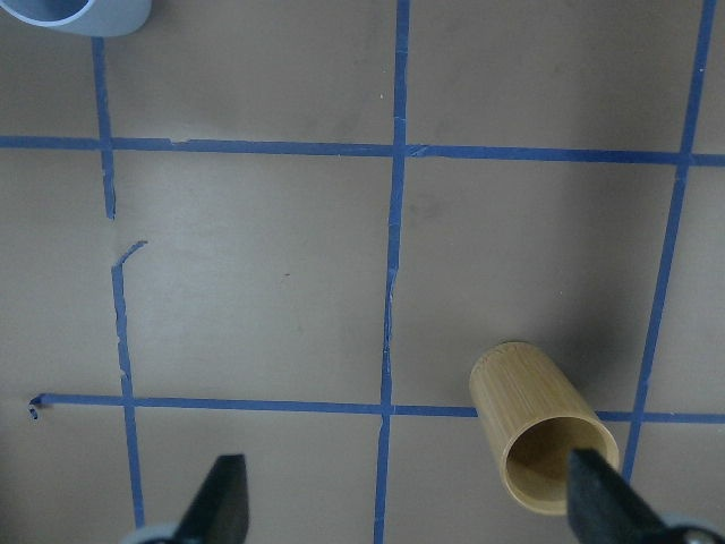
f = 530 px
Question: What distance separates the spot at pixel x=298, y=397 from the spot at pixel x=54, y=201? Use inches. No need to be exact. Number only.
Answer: 11

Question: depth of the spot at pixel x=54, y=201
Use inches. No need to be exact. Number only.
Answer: 18

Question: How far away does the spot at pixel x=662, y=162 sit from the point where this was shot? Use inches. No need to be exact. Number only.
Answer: 17

